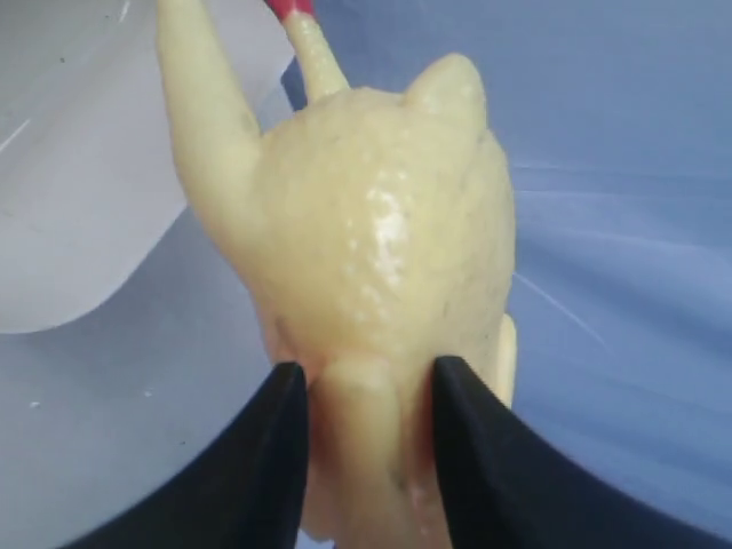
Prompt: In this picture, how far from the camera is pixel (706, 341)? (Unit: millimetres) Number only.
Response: 581

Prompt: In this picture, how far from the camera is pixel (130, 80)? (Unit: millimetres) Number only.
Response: 371

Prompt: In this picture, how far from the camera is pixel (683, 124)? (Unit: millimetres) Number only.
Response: 450

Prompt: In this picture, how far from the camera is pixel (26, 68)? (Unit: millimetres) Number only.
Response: 336

